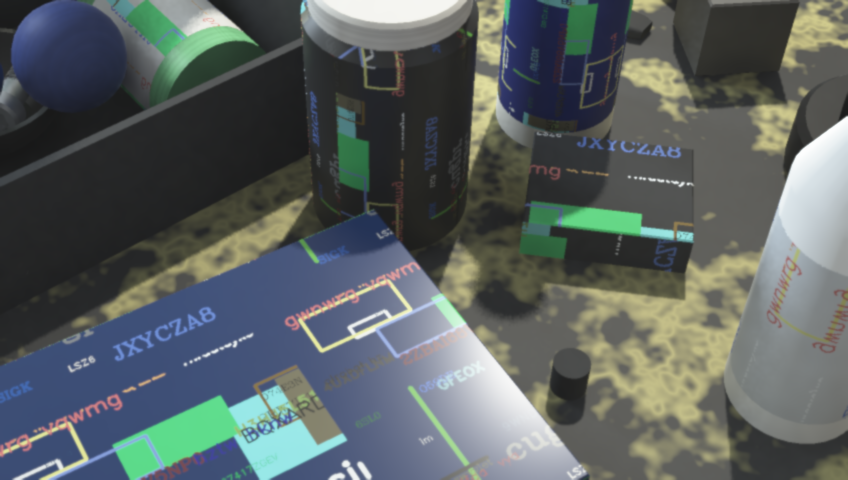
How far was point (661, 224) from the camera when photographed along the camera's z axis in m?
0.60

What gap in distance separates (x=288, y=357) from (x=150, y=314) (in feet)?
0.20

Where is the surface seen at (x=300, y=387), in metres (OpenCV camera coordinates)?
(-0.049, 0.058, 0.482)

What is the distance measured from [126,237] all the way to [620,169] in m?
0.25

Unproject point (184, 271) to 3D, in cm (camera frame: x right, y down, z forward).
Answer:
(-11.9, 1.6, 61.0)

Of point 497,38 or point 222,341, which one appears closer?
point 222,341

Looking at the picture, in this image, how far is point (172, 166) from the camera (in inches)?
23.82

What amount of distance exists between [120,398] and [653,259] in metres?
0.27

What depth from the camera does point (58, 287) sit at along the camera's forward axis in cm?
60.1

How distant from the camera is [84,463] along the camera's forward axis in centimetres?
45.7

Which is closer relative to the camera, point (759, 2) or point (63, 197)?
point (63, 197)

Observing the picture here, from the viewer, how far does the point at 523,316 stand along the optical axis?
59.5cm

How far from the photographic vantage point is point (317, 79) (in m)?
0.55

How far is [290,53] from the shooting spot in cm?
61.2

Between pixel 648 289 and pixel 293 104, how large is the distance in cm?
20.4

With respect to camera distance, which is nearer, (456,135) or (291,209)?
(456,135)

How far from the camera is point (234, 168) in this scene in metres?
0.64
